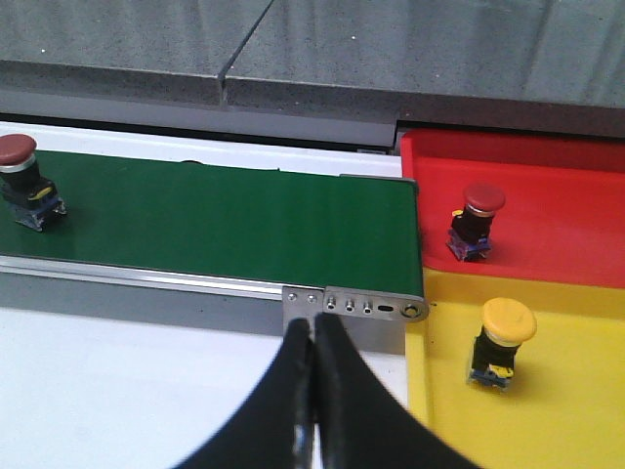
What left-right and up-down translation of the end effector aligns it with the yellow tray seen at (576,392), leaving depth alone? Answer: Go 20.5 cm right and 18.7 cm down.
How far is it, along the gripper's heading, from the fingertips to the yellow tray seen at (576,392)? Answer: Looks like 21.4 cm.
